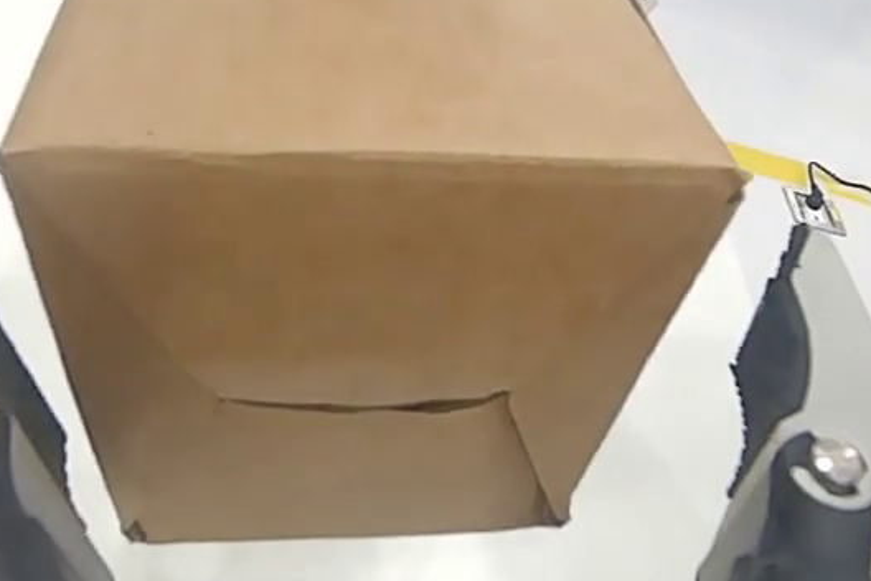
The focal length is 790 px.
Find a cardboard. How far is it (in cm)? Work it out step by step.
Position in the image: (367, 197)
Edges: (10, 192), (703, 262)
Size in pixels = √((703 - 10)² + (262 - 192)²) = 697 px
True size ≈ 8.2 cm
Depth = focal length × true size / size in pixels = 790 × 8.2 / 697 = 9.3 cm
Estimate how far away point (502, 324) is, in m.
0.105
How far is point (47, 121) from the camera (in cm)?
8.3
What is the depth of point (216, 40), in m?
0.096
